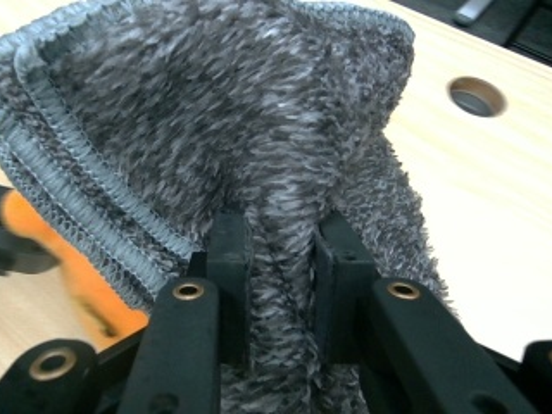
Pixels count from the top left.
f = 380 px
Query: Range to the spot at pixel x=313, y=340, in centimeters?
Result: ~8.9 centimeters.
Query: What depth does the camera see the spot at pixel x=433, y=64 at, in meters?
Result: ~0.364 meters.
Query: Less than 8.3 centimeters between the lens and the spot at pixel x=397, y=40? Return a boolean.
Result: False
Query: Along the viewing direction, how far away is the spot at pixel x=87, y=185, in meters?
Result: ~0.082 meters.
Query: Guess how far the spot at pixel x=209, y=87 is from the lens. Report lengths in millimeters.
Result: ~88 millimeters.
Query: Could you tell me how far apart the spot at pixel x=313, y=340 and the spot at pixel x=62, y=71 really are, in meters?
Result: ~0.082 meters.
